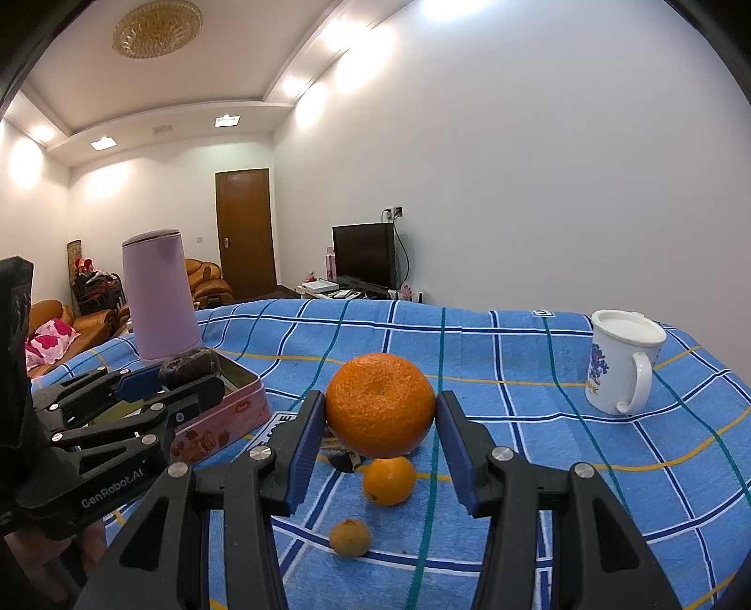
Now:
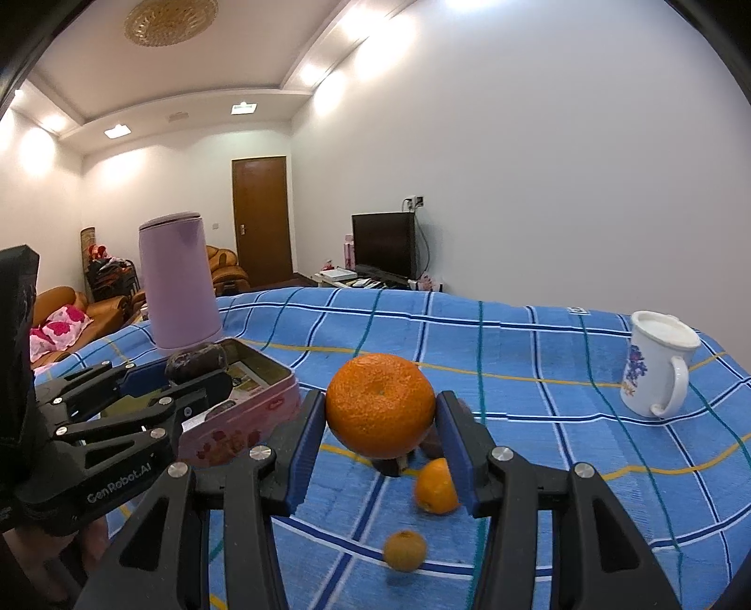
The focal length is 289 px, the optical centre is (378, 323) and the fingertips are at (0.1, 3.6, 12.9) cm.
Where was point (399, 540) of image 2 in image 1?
[343, 528]
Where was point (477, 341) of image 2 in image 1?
[438, 346]
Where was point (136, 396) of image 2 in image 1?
[130, 401]
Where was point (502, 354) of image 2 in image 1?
[464, 358]
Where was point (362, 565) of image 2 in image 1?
[312, 551]
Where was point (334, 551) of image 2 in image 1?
[288, 537]
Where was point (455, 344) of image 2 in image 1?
[417, 350]
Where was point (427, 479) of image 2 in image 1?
[372, 473]
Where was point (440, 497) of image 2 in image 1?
[385, 490]
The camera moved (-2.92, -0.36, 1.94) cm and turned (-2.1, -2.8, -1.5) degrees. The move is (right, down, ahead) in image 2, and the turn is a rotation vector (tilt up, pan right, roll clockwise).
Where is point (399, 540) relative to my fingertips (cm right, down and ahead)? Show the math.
Match in image 1: (343, 528)
Lens distortion: too large to triangulate
Depth by eye ≈ 12.9 cm
Right of the camera ≈ 1.1 cm
Down from the camera ≈ 12.2 cm
From the fingertips = (right, down, depth) − fingertips = (1.1, 12.2, 12.9) − (0.1, 3.6, 12.9) = (1.0, 8.6, 0.0) cm
Is that point where the fingertips would close? no
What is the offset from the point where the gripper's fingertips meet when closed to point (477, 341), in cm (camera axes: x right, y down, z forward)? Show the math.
Match in image 1: (438, 346)
Lens distortion: too large to triangulate
Depth by eye ≈ 36.3 cm
Right of the camera ≈ 12.9 cm
Down from the camera ≈ 2.3 cm
From the fingertips = (right, down, depth) − fingertips = (12.9, 2.3, 36.3) − (0.1, 3.6, 12.9) = (12.8, -1.3, 23.4) cm
Is that point where the fingertips would close? no
